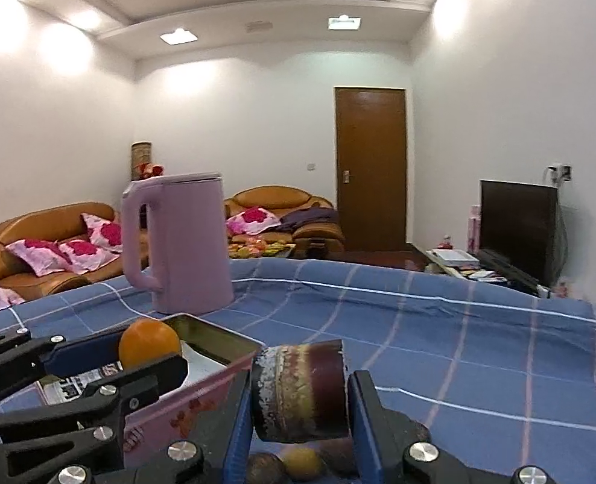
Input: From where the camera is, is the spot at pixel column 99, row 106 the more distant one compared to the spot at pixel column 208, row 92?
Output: No
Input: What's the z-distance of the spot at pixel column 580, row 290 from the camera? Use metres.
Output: 1.28 m
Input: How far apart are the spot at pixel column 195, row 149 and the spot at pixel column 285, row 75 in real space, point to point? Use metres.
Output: 1.47 m
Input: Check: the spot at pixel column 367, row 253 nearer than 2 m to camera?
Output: No
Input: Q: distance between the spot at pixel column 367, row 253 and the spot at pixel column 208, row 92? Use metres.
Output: 2.85 m
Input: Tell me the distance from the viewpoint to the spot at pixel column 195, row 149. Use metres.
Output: 4.48 m
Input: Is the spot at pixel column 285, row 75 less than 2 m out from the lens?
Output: No
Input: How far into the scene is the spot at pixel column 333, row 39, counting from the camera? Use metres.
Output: 4.23 m
